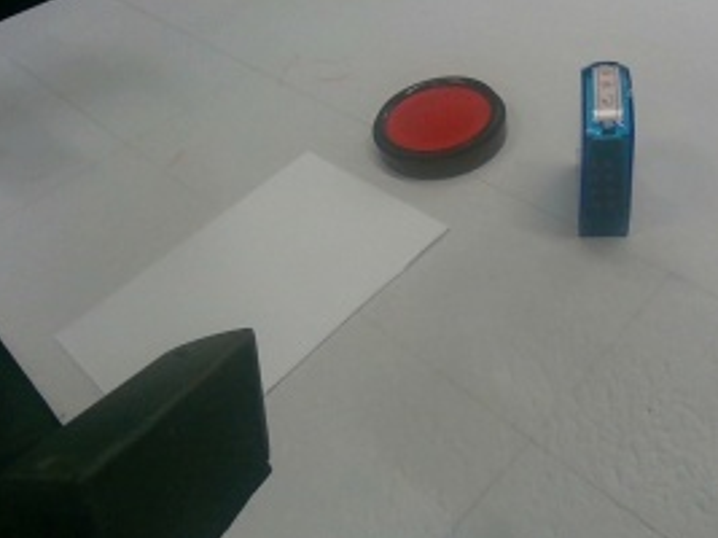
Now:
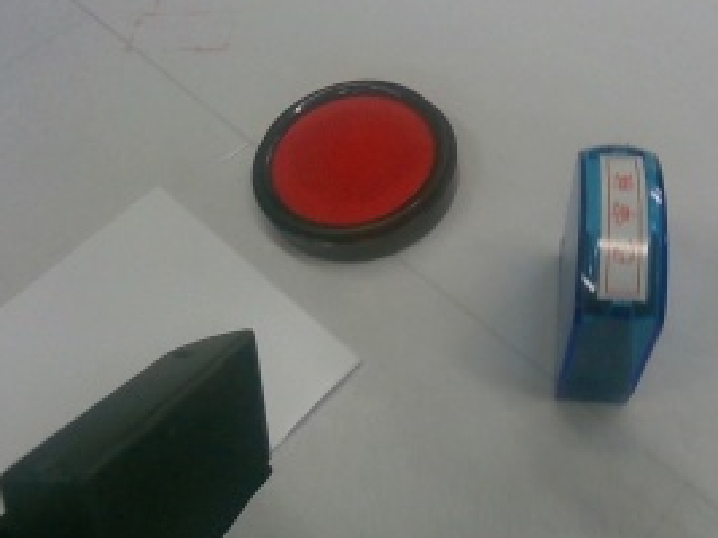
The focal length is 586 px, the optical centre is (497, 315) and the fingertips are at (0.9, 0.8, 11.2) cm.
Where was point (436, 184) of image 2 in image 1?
[494, 125]
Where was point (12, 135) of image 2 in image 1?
[209, 135]
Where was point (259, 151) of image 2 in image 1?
[377, 117]
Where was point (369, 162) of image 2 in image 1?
[449, 118]
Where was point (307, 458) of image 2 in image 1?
[418, 279]
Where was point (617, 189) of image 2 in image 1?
[603, 87]
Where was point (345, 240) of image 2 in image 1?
[437, 158]
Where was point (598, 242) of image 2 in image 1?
[593, 111]
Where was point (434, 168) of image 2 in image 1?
[491, 117]
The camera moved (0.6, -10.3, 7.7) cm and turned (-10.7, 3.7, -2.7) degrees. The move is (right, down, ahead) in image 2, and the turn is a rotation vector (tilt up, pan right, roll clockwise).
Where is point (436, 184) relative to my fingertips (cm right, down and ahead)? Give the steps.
Same point in image 1: (494, 125)
Lens distortion: small
With the camera's turn undone = (494, 125) rotated by (10.7, -3.7, 2.7) degrees = (467, -7)
Shift in y = -7 − 184 = -191 px
Pixels from centre = -7 − 315 = -322 px
Depth = (focal length × move down − pixels from centre × move ahead) ÷ shift = (586 × (-10.3) − (-322) × 7.7) ÷ (-191) = (-6035.8 − (-2479.4)) ÷ (-191) = -3556.4 ÷ (-191) = 18.6 cm
Right of the camera = (x − centre x) × depth ÷ focal length = (436 − 497) × 18.6 ÷ 586 = -1.9 cm
Down from the camera = (y − centre y) × depth ÷ focal length = (184 − 315) × 18.6 ÷ 586 = -4.2 cm
Offset = (right, down, depth) − fingertips = (-1.9, -4.2, 18.6) − (0.9, 0.8, 11.2) = (-2.8, -5.0, 7.4) cm
Between the fingers? no
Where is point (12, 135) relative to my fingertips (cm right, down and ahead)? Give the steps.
Same point in image 1: (209, 135)
Lens distortion: small
With the camera's turn undone = (209, 135) rotated by (10.7, -3.7, 2.7) degrees = (146, -20)
Shift in y = -20 − 135 = -155 px
Pixels from centre = -20 − 315 = -335 px
Depth = (focal length × move down − pixels from centre × move ahead) ÷ shift = (586 × (-10.3) − (-335) × 7.7) ÷ (-155) = (-6035.8 − (-2579.5)) ÷ (-155) = -3456.3 ÷ (-155) = 22.3 cm
Right of the camera ≈ -18.7 cm
Down from the camera ≈ -6.9 cm
Offset = (right, down, depth) − fingertips = (-18.7, -6.9, 22.3) − (0.9, 0.8, 11.2) = (-19.6, -7.7, 11.1) cm
Between the fingers? no
